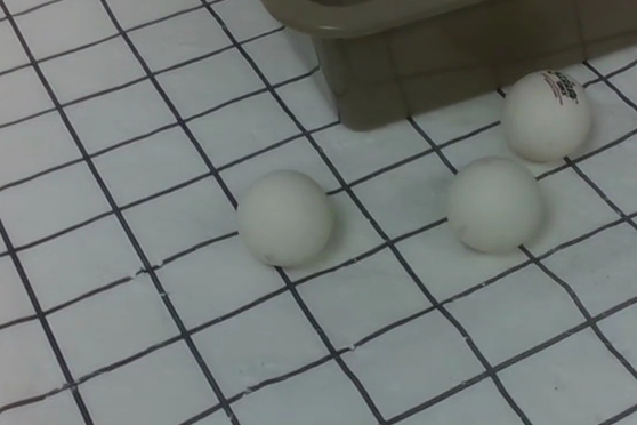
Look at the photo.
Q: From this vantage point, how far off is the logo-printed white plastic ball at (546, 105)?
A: 44.6 centimetres.
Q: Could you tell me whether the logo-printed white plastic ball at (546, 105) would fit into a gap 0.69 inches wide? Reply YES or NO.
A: NO.
